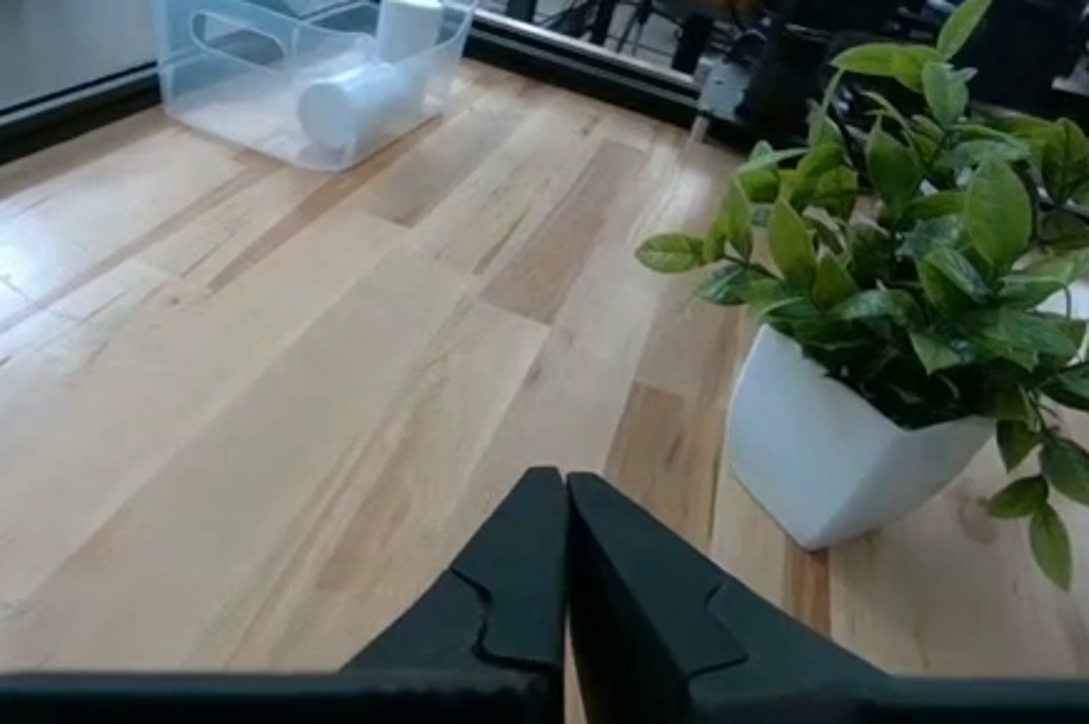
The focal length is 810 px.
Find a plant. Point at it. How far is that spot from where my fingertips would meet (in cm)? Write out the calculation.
Where the fingertips would meet: at (572, 515), depth: about 11.0 cm
Plant: at (910, 275), depth: about 24.3 cm
Ahead = object depth - fingertip depth = 24.3 - 11.0 = 13.3 cm
Right of the fingertips: about 11.4 cm
Down from the fingertips: about -4.9 cm
Total distance = sqrt(ahead^2 + right^2 + down^2) = sqrt(13.3^2 + 11.4^2 + (-4.9)^2) = 18.2 cm
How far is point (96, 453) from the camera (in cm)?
27.3
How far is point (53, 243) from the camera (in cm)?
36.2
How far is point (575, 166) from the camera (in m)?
0.585
